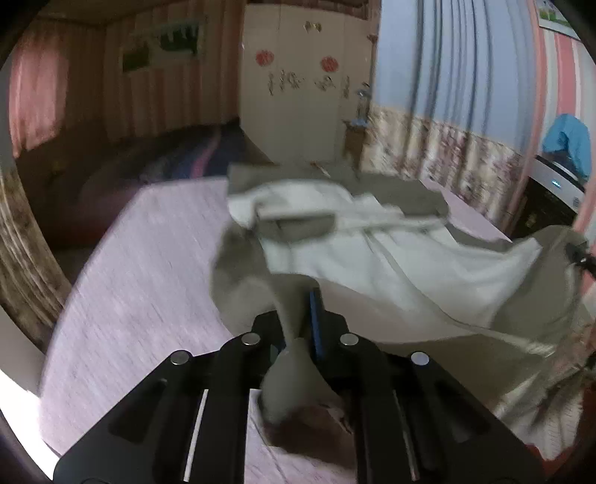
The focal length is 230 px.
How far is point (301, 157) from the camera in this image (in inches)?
108.63

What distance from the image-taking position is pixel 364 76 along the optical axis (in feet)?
7.365

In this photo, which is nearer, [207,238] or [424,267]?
[424,267]

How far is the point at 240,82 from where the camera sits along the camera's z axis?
2.072 meters

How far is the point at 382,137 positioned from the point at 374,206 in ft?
1.298

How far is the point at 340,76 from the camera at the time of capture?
7.245ft

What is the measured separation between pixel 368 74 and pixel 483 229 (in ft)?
8.819

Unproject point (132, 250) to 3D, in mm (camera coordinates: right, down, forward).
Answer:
(-307, 20, 345)

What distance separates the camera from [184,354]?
0.068m

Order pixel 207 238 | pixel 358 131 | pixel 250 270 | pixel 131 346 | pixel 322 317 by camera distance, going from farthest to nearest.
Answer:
pixel 358 131
pixel 207 238
pixel 250 270
pixel 131 346
pixel 322 317

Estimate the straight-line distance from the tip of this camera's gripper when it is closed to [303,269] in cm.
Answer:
19.8

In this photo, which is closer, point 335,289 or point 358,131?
point 335,289

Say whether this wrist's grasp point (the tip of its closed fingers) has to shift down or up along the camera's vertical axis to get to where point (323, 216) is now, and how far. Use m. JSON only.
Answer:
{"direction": "up", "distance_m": 0.073}

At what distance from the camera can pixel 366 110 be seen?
95.75 inches

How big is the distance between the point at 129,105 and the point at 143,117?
32.9 cm

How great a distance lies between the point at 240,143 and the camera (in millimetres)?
1770

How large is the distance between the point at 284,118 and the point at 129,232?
2466 millimetres

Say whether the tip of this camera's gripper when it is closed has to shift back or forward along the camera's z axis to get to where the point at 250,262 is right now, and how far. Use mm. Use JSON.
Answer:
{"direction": "forward", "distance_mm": 194}

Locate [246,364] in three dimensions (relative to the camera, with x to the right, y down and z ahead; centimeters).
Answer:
(-1.8, 4.3, 6.9)

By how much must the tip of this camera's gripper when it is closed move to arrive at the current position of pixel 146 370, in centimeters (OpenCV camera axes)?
(-17.0, 11.3, 5.5)

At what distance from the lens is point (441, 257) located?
1.150ft

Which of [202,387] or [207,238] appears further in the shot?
[207,238]

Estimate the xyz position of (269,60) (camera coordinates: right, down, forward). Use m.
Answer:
(-0.316, -1.957, 1.959)

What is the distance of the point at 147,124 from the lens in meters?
2.445

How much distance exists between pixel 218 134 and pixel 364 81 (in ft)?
6.111

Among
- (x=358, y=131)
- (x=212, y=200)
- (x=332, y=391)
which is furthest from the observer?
(x=358, y=131)

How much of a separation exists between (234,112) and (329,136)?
1328 mm
